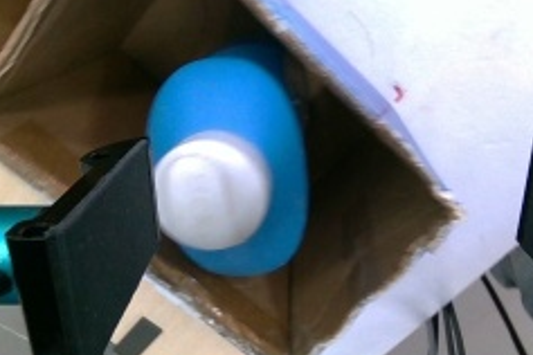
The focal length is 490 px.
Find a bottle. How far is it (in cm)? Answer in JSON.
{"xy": [228, 158], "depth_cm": 13.0}
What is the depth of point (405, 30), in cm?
30.5
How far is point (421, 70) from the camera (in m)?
0.31
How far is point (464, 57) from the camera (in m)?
0.31
